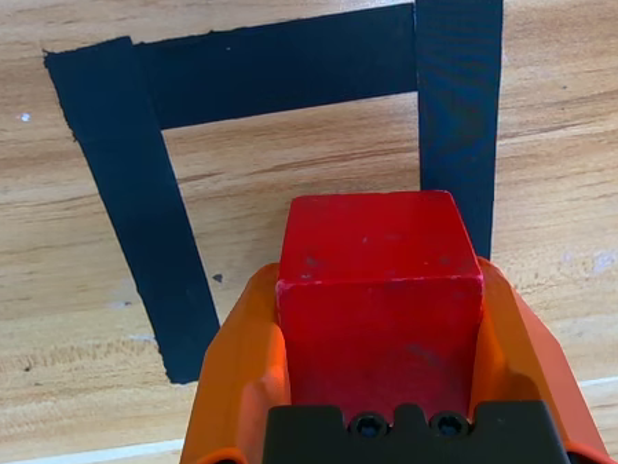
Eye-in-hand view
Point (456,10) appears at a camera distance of 12cm.
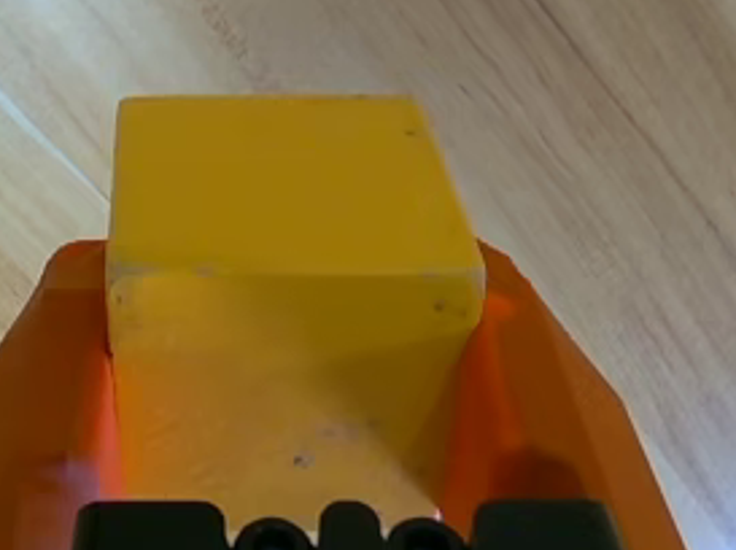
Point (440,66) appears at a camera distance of 22cm.
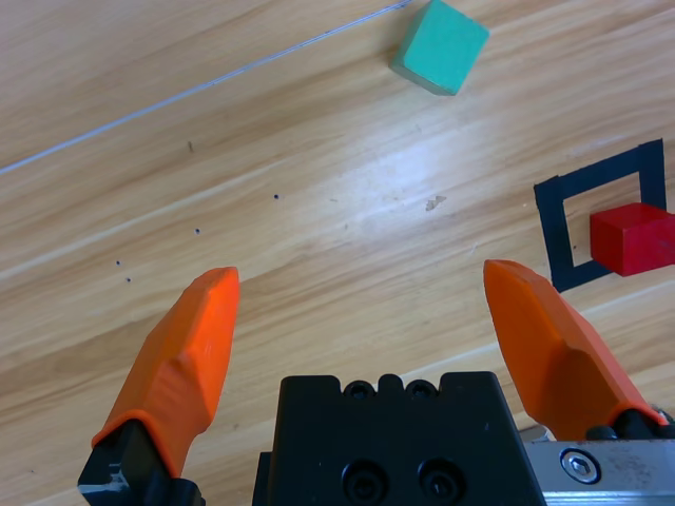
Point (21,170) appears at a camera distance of 29cm.
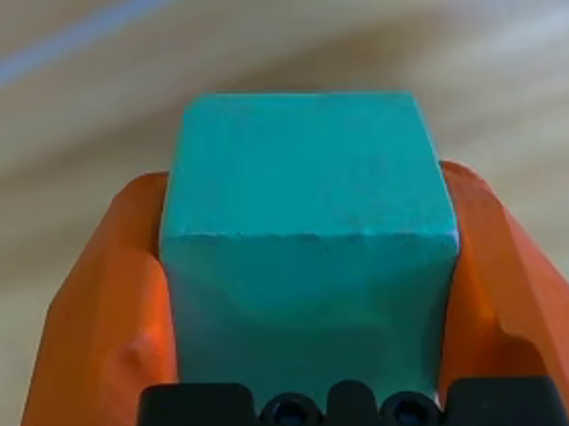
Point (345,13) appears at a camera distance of 15cm.
